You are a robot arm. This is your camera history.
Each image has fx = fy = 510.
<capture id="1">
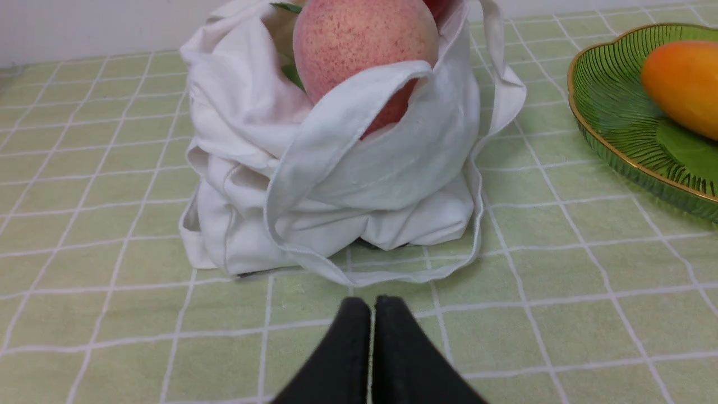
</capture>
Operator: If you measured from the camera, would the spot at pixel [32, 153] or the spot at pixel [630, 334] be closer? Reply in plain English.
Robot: The spot at pixel [630, 334] is closest.
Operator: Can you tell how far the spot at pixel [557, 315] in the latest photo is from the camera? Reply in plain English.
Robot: Approximately 0.277 m.
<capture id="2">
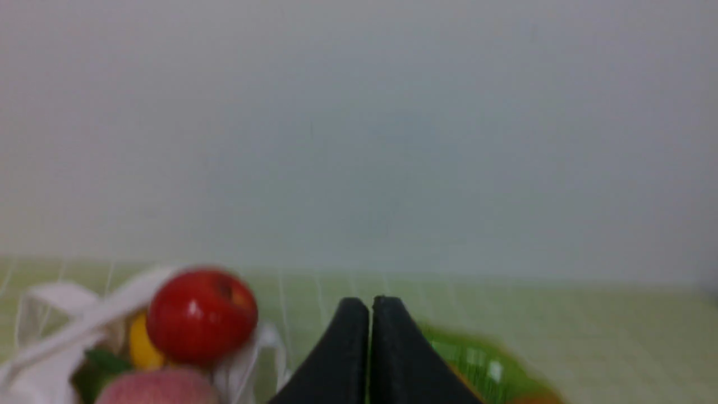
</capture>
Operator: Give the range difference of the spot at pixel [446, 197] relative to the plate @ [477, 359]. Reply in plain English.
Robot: Looks like 0.084 m.
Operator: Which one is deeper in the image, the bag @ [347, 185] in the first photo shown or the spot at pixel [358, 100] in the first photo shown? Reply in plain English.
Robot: The bag @ [347, 185] in the first photo shown, I'd say.
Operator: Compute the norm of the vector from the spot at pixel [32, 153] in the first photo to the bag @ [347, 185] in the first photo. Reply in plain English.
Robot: ~0.324 m
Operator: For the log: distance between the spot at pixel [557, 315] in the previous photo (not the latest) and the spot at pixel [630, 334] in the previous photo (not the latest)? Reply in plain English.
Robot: They're about 0.036 m apart.
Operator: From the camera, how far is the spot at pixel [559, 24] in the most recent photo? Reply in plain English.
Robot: It's about 0.544 m away.
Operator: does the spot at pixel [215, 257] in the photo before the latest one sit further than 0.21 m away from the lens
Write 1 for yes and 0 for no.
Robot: 1
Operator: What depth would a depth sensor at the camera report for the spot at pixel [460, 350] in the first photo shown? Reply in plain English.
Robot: 0.264 m.
